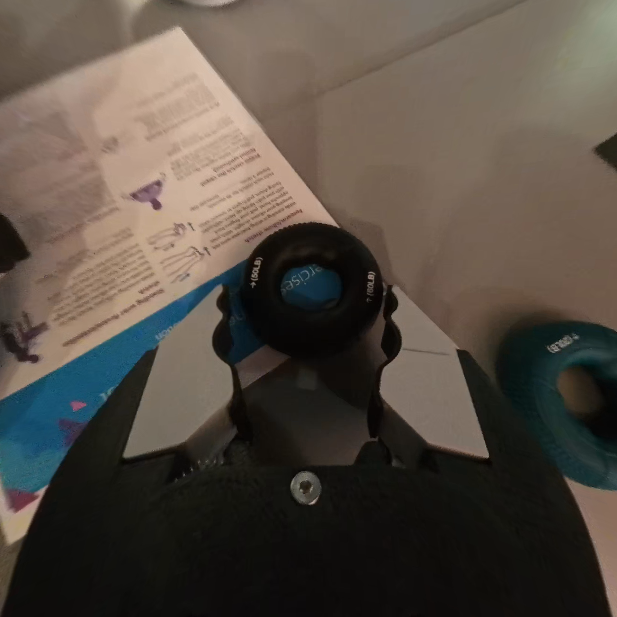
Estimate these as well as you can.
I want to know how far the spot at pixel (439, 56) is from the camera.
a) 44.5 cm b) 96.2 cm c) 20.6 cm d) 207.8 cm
c

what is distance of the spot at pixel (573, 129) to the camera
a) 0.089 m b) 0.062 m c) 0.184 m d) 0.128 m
c

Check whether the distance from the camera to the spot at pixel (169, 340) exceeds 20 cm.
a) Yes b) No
b

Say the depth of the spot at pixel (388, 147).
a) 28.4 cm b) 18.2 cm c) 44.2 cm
b

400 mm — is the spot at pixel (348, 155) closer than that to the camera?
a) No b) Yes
b

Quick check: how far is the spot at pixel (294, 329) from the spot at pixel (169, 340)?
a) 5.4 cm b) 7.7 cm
a

